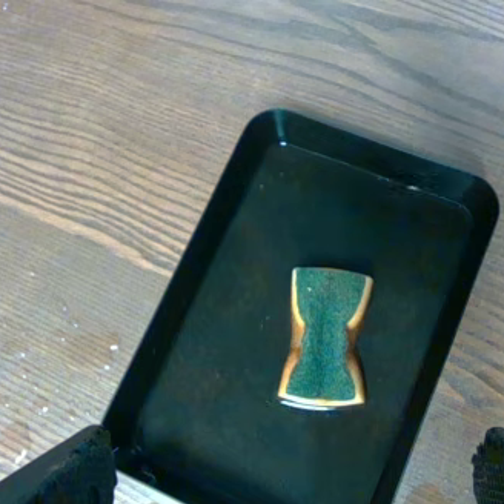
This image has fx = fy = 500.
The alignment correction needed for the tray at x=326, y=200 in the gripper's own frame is 2.4 cm right and 4.4 cm down.
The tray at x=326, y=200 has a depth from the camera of 38.4 cm.
